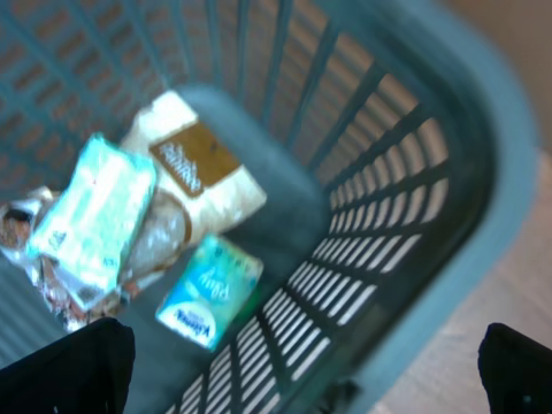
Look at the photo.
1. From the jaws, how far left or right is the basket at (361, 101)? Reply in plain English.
Compared with the fingertips, the basket at (361, 101) sits off to the side by 3.9 cm right.
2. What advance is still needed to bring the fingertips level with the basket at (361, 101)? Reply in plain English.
The approach depth from the fingertips to the basket at (361, 101) is about 17.8 cm.
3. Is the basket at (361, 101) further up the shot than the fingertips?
Yes.
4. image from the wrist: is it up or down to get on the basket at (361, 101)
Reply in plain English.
To face the basket at (361, 101) head-on, the arm should shift in its camera frame up.
